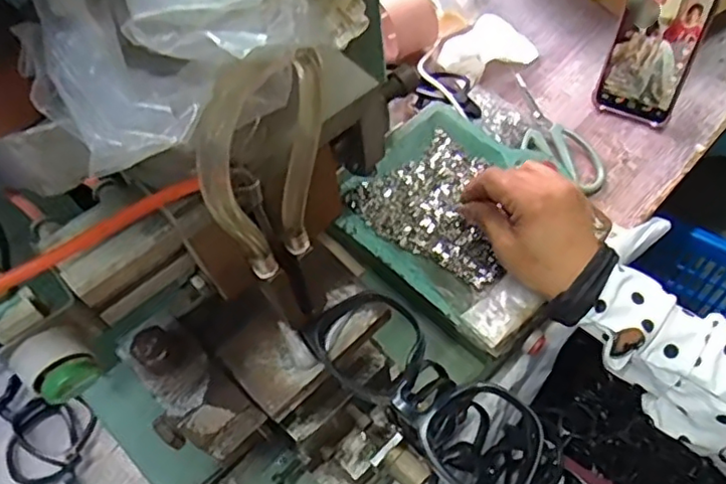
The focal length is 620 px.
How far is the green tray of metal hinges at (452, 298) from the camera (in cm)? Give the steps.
Edge pixels: (345, 181), (520, 333)
Real size: about 18.3 cm
Size in the image = sqrt((520 - 345)^2 + (333 - 181)^2) = 232 px
Distance = focal length * real size / size in the image = 620 * 18.3 / 232 = 48.9 cm
